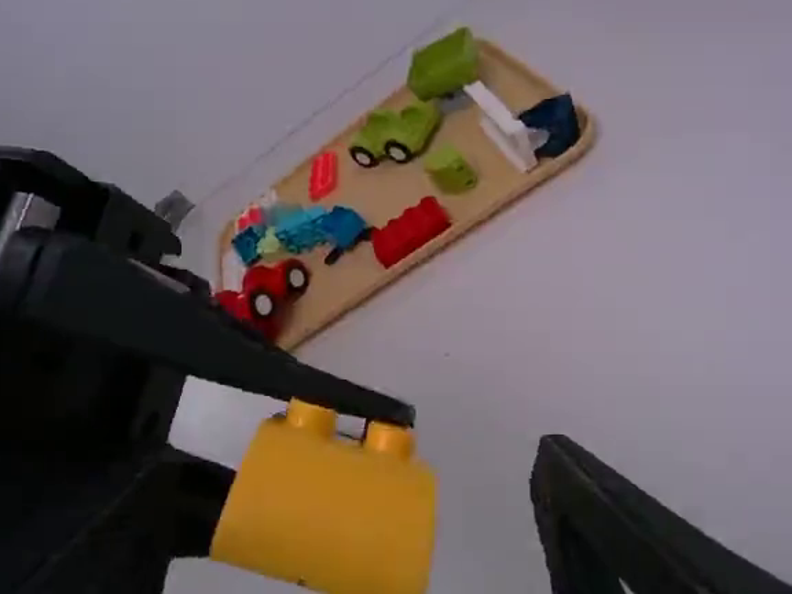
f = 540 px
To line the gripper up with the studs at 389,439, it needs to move 0.6 centimeters to the right.
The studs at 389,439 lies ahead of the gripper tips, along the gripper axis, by 0.5 centimeters.
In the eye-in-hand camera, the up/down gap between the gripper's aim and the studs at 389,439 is 0.2 centimeters up.
